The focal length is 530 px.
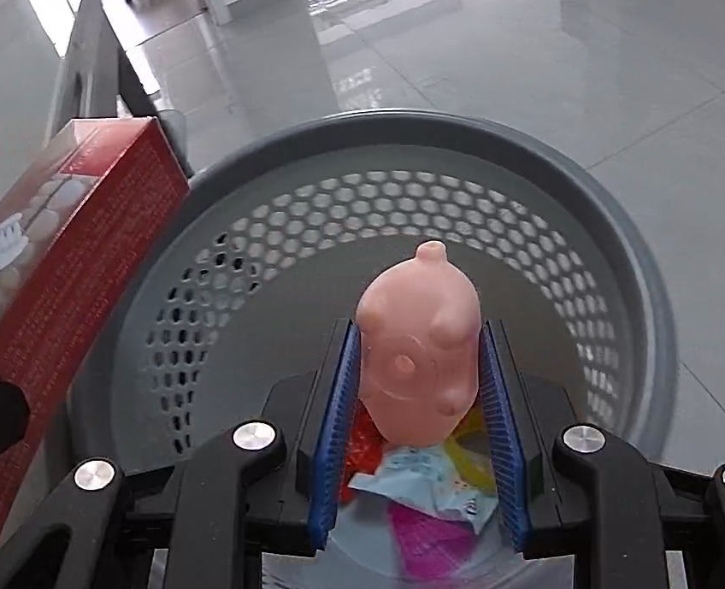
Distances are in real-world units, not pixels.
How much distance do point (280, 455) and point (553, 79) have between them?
1542mm

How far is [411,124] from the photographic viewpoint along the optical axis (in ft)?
0.864

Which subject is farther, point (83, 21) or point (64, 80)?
point (83, 21)

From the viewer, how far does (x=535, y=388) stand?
94 mm

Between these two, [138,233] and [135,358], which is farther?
[135,358]

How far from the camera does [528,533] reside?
0.067 m

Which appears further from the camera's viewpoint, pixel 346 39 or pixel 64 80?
pixel 346 39

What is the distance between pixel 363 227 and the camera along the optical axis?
303 millimetres

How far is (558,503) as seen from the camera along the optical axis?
0.228 feet

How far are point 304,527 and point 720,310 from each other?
1068 millimetres

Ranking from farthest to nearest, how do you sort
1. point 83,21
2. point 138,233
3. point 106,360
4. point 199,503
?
point 83,21, point 106,360, point 138,233, point 199,503

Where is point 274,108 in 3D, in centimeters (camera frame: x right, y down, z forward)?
(-28.8, -58.3, 158.5)

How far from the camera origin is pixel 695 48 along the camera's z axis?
1310mm

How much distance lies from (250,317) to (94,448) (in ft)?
0.431

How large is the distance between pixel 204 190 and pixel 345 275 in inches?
4.20

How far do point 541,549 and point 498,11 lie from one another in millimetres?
1949

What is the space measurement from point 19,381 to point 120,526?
7.0 centimetres

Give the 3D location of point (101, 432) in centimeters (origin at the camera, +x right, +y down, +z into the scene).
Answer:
(-10.9, 6.0, 19.6)

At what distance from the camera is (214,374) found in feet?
0.901

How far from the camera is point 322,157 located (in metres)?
0.270

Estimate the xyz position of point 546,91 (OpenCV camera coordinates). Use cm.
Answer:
(51.8, -56.6, 134.1)

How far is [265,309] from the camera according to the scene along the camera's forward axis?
1.007 feet

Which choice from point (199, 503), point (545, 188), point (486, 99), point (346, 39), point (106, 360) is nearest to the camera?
point (199, 503)
